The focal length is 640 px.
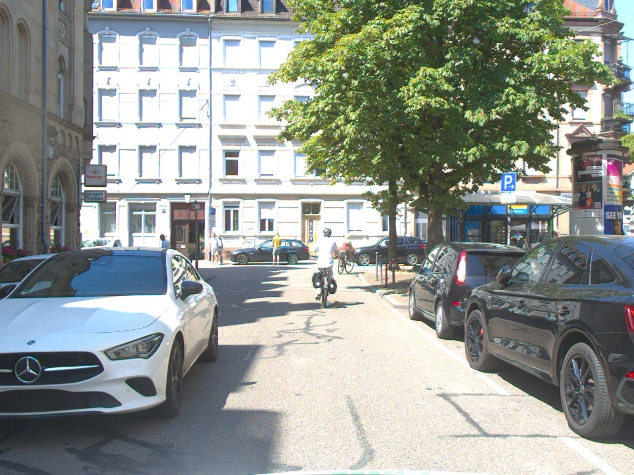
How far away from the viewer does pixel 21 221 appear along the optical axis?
2020 cm

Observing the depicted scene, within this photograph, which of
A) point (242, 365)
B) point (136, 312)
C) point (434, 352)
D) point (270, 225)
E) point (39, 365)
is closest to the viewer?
point (39, 365)

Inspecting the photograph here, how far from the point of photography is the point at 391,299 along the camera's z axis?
16387 mm

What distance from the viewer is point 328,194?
143ft

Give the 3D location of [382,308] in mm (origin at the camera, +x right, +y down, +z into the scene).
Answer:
(1595, 1634, 15449)

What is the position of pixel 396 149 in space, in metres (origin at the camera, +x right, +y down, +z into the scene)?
(2.23, -2.34, 17.75)

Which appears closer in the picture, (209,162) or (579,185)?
(579,185)

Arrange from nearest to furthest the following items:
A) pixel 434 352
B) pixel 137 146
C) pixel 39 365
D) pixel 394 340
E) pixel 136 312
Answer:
pixel 39 365 < pixel 136 312 < pixel 434 352 < pixel 394 340 < pixel 137 146

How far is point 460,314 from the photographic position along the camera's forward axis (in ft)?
33.5

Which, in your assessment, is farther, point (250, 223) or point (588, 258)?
point (250, 223)

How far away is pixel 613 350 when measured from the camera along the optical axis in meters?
4.75

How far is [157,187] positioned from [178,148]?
288 cm

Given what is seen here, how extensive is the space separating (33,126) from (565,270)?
18.5 metres

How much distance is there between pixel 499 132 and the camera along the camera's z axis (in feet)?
51.7

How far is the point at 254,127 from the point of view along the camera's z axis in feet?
143

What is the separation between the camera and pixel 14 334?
494 centimetres

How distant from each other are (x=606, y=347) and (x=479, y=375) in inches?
111

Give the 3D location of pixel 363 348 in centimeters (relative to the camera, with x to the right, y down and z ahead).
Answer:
(68, 156, 935)

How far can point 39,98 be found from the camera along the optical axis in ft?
67.7

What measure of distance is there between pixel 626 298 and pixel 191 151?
133 feet

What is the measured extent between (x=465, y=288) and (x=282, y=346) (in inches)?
120

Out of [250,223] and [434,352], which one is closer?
[434,352]

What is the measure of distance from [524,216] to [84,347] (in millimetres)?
22019
